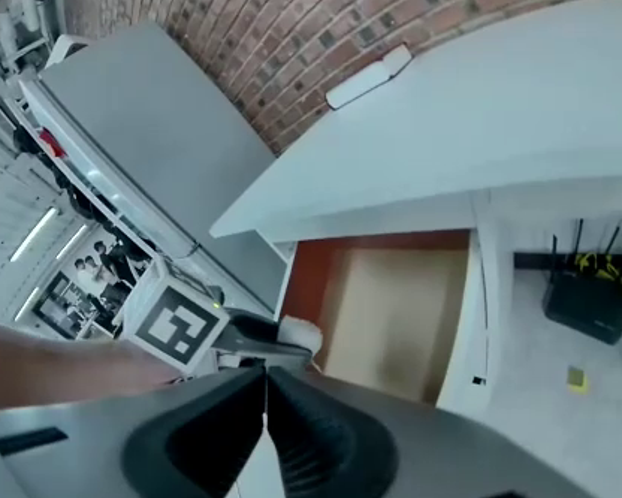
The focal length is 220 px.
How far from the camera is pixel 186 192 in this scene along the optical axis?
2.118 ft

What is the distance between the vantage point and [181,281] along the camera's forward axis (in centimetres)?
15.7

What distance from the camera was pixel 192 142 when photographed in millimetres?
656

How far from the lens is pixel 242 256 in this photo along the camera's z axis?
0.785m

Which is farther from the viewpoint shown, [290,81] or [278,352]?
[290,81]

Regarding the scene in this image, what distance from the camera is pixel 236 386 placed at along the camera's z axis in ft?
0.260

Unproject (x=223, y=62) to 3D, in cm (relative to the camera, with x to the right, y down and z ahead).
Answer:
(-30.9, -73.6, 68.6)

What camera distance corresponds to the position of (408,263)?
0.354 meters

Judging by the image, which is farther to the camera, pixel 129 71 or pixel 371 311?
pixel 129 71

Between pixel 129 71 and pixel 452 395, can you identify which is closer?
pixel 452 395

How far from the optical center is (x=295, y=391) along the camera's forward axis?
82 millimetres

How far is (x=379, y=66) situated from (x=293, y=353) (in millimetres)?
490

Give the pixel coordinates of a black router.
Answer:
[594,296]

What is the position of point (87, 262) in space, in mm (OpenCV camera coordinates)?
(-4416, 233, 3140)

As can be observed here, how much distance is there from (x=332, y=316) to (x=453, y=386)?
26.1 centimetres

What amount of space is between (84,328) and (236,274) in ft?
16.749

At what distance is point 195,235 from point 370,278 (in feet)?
1.838

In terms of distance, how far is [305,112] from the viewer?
0.748m
